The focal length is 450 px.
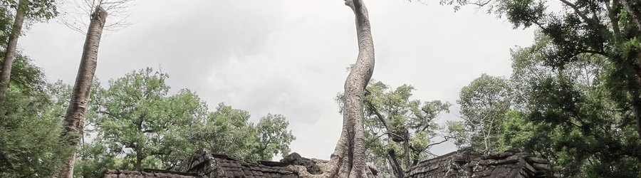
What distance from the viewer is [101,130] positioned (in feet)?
69.6

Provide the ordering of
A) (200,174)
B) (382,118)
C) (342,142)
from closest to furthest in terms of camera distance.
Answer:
(342,142)
(200,174)
(382,118)

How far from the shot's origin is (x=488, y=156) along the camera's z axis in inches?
270

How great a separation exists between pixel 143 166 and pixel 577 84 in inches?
805

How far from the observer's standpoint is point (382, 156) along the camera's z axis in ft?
80.9

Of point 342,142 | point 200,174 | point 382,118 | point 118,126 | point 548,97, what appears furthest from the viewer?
point 382,118

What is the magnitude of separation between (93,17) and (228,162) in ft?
12.3

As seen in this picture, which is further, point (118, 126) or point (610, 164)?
point (118, 126)

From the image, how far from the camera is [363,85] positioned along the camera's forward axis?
8164 millimetres

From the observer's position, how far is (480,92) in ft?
93.2

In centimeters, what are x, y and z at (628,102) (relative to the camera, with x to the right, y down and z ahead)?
(643, 27, 947)

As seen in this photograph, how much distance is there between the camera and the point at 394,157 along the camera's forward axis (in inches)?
936

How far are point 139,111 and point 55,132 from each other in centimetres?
1410

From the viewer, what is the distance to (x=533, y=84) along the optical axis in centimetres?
1153

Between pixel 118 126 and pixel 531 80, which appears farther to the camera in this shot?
pixel 118 126

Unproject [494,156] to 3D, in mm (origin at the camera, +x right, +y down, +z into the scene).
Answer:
(2598, 1015, 6773)

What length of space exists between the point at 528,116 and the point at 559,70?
1.72m

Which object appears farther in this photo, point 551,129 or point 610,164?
point 551,129

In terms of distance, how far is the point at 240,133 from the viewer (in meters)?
23.2

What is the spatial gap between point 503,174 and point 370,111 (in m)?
19.2

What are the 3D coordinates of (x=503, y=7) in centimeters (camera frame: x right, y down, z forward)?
(478, -213, 1188)

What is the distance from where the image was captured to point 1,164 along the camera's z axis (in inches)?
308

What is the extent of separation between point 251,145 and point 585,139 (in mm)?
16621
